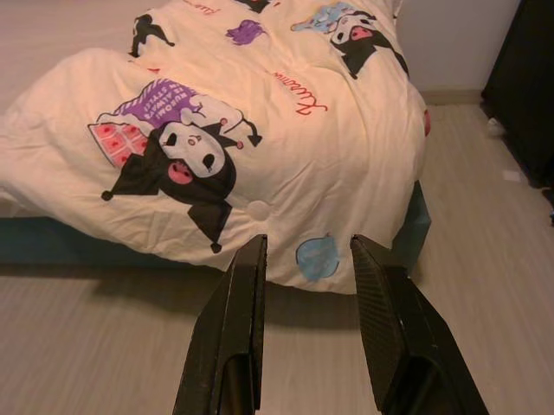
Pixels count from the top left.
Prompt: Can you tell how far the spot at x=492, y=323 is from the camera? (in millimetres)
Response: 835 millimetres.

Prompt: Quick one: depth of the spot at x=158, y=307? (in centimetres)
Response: Its depth is about 91.4 centimetres.

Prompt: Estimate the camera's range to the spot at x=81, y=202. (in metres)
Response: I'd estimate 0.552 metres.

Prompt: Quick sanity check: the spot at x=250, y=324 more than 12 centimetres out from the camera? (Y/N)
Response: N.

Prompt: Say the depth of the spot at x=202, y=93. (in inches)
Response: Around 22.5 inches.

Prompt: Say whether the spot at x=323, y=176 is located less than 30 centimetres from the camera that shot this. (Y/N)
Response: N.

